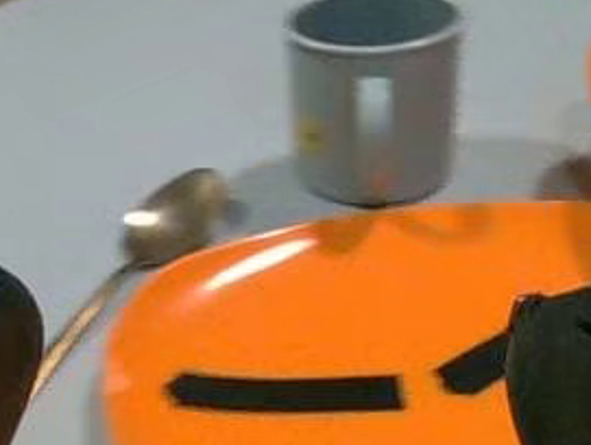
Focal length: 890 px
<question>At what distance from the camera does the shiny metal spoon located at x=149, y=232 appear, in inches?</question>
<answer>Depth: 15.1 inches.</answer>
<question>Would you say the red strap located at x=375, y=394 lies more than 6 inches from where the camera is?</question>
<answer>The camera can't see the red strap from here.</answer>
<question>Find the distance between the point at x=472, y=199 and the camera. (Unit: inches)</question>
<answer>The point at x=472, y=199 sits about 16.5 inches away.</answer>
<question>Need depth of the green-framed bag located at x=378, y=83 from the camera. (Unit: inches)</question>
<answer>I can't spot any green-framed bag.</answer>
